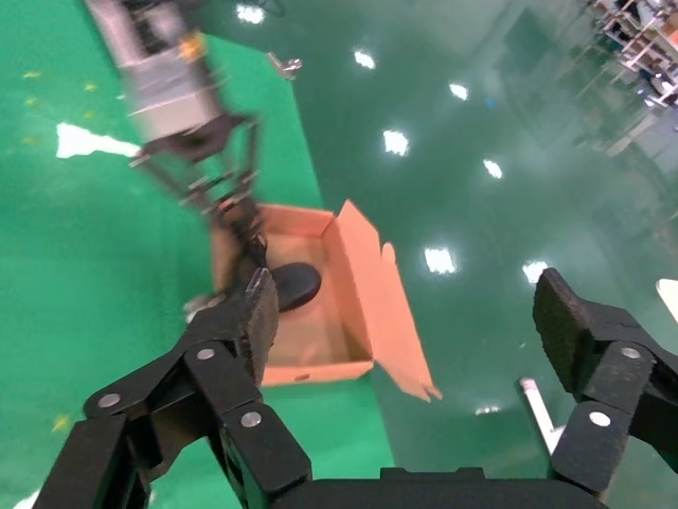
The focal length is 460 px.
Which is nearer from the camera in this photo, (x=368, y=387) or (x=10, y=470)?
(x=10, y=470)

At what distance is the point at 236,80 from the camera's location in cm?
84.6

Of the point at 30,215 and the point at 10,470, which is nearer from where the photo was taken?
the point at 10,470

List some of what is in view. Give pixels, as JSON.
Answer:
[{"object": "mouse", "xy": [295, 284]}]

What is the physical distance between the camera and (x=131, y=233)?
0.570 meters

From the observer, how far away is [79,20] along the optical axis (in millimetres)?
716

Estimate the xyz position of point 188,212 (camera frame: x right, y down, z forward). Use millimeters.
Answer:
(-196, -55, 623)

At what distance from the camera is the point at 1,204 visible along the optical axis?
517mm

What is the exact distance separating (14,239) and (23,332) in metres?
0.106

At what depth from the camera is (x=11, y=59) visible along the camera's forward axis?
620mm

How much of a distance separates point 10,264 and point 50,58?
0.324 metres

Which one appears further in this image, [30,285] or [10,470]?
[30,285]

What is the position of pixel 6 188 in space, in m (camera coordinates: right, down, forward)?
(-0.360, -0.072, 0.529)

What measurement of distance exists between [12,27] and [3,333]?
44.2 cm

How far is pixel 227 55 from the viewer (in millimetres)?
871

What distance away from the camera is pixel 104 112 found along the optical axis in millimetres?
646

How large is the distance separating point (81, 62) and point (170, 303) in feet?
1.273

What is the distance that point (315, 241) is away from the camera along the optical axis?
2.221 ft
